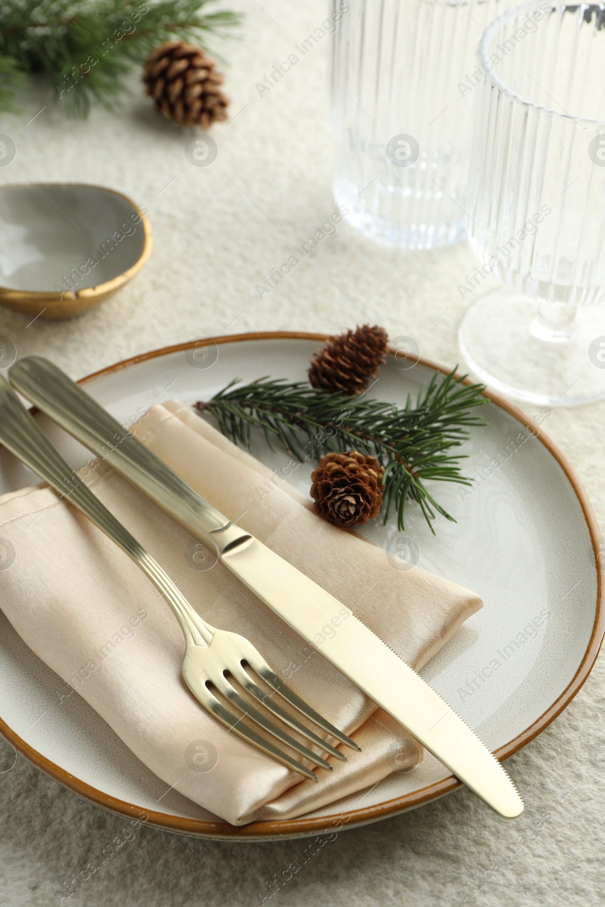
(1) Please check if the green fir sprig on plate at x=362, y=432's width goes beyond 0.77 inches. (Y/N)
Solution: Y
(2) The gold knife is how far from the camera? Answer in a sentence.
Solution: The depth is 14.9 inches.
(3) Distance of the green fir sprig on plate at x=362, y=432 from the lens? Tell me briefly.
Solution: About 17.4 inches from the camera.
